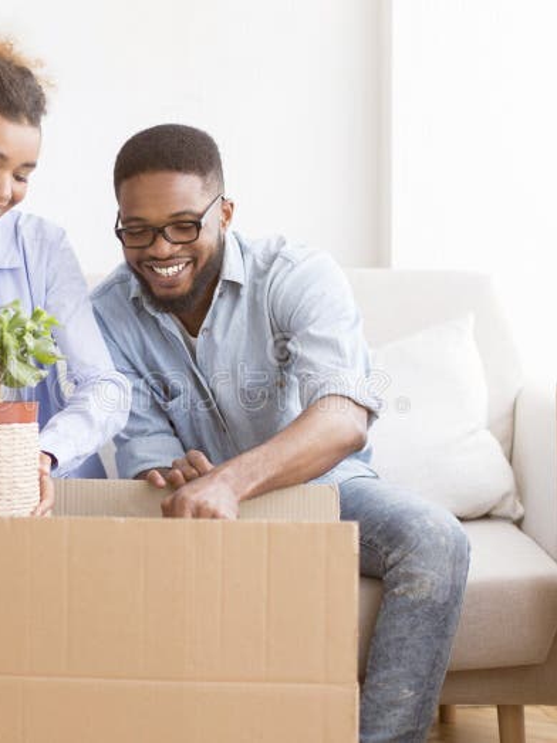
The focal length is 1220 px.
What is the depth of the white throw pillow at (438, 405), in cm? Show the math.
Endpoints: (417, 331), (466, 520)
True span ~ 35.4 cm
Span in pixels = sqrt((466 - 417)**2 + (520 - 331)**2) = 195 px
Depth = focal length * true span / span in pixels = 1220 * 35.4 / 195 = 221.5 cm
